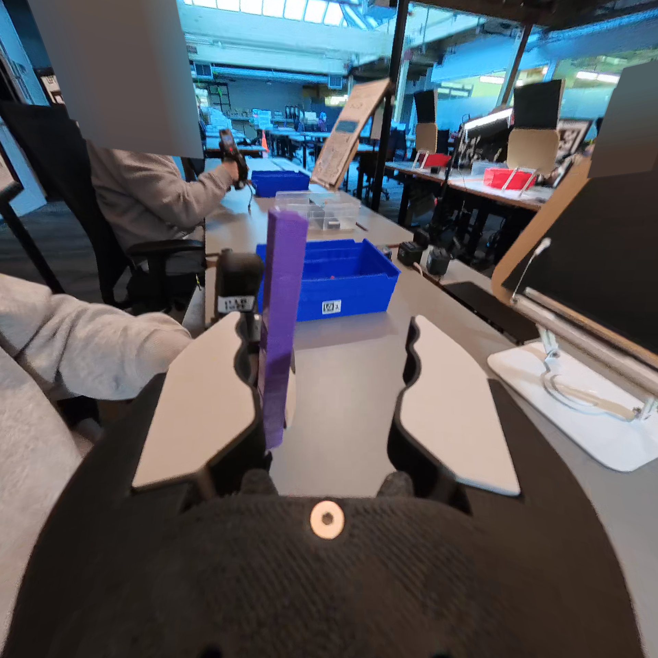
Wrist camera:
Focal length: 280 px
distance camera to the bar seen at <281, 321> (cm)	18
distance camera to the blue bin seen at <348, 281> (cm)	54
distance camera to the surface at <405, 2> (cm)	123
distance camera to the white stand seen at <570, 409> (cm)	42
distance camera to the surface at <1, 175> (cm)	62
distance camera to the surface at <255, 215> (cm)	119
